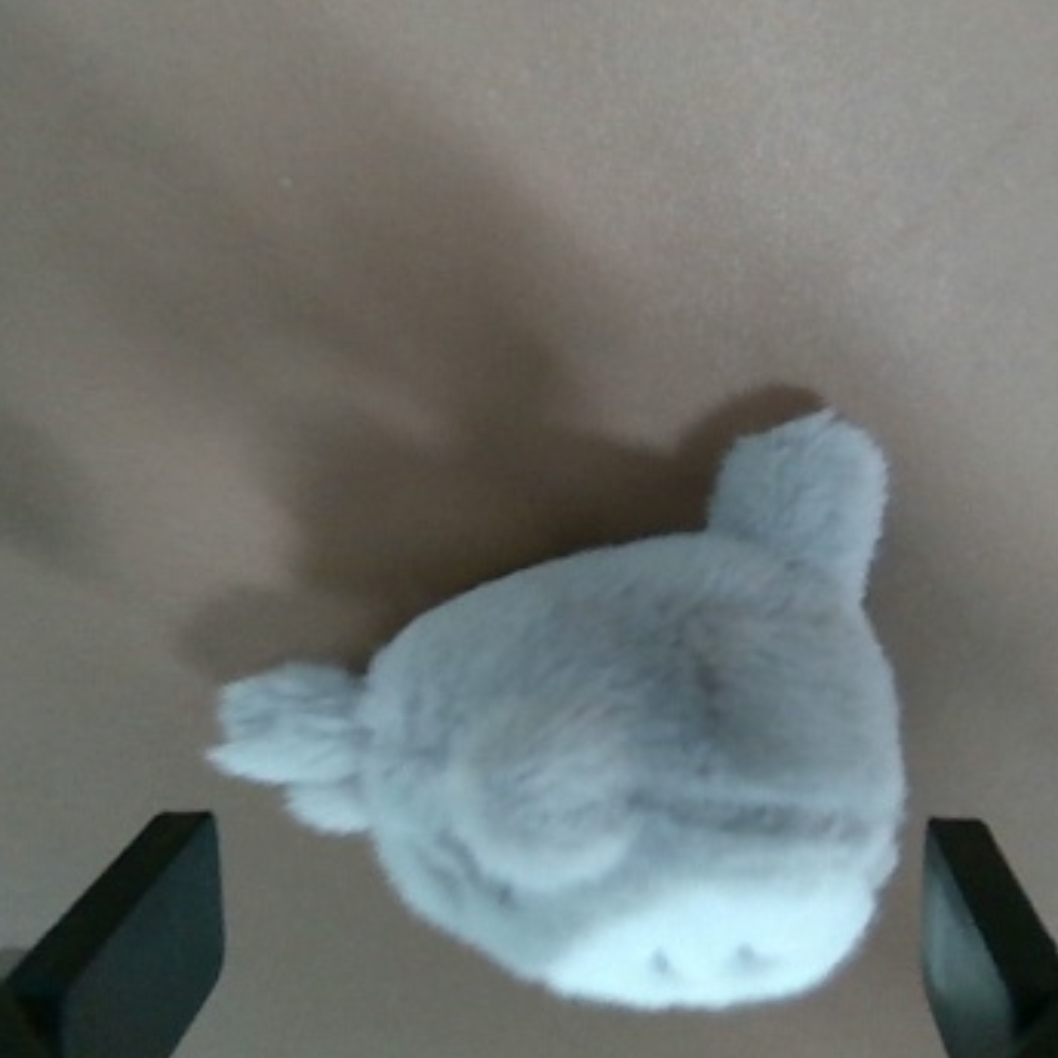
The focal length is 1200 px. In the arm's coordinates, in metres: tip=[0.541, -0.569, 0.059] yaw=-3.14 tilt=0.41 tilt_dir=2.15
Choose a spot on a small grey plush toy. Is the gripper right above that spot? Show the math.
Small grey plush toy: pixel (619, 767)
Where the gripper would land: (559, 839)
Error right in the image ≈ 0.010 m
Error up in the image ≈ 0.008 m
Image right, in the arm's axes = (cos(yaw), sin(yaw)) = (cos(-3.14), sin(-3.14)) = (-1.000, -0.002)
Image up, in the arm's axes = (-sin(yaw), cos(yaw)) = (0.002, -1.000)
Move = error right × image right + error up × image up = 0.010 × (-1.000, -0.002) + 0.008 × (0.002, -1.000) = (-0.010, -0.008) m
New position = tip + move = (0.541, -0.569) + (-0.010, -0.008) = (0.531, -0.577) m
Distance to move = √((-0.010)² + (-0.008)²) = 0.013 m
Lined up (within 0.02 m)? 0.013 < 0.02, so yes
